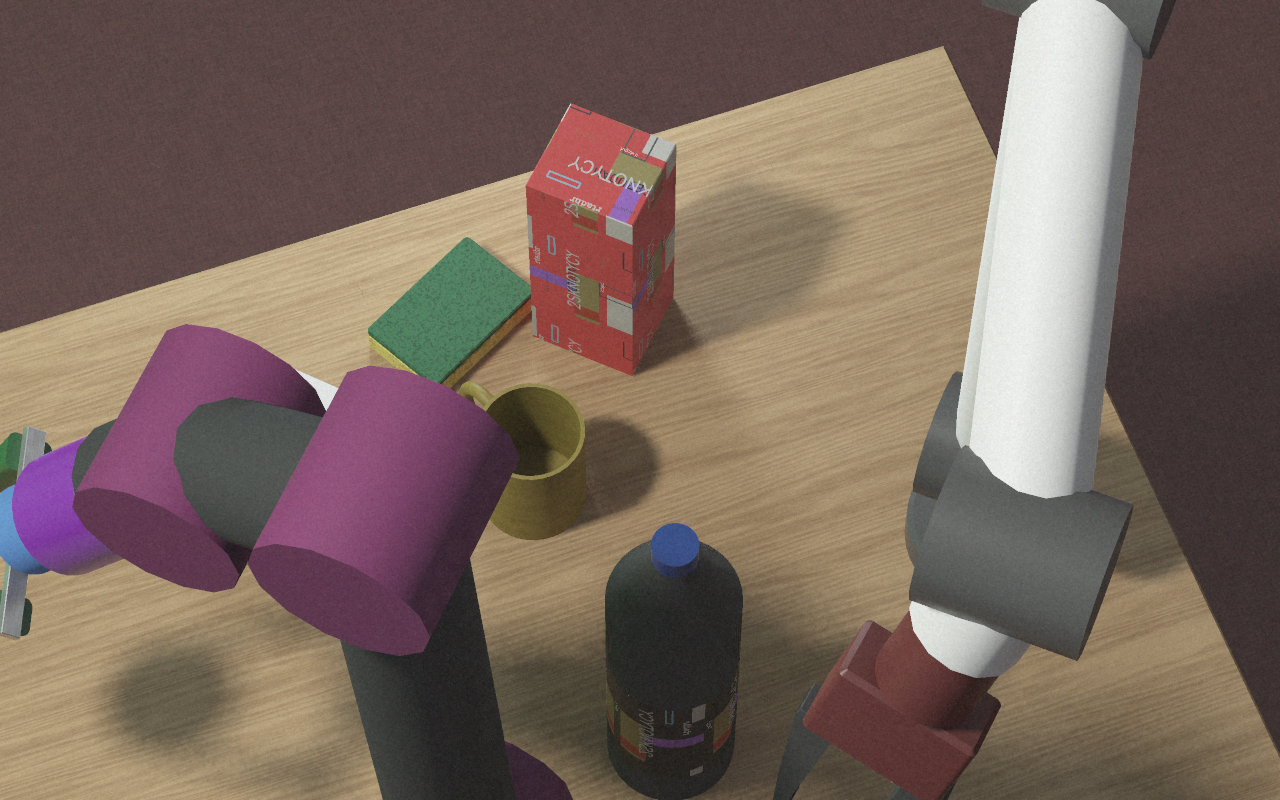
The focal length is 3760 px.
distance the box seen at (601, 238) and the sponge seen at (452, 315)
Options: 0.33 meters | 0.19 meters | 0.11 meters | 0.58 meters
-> 0.19 meters
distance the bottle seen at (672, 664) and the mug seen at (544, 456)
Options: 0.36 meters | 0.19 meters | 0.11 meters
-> 0.36 meters
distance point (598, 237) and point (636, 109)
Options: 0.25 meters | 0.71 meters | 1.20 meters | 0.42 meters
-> 1.20 meters
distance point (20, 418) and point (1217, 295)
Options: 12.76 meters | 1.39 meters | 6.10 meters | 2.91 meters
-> 1.39 meters
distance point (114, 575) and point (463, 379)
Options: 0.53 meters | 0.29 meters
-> 0.29 meters
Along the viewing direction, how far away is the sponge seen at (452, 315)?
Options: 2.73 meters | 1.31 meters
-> 2.73 meters
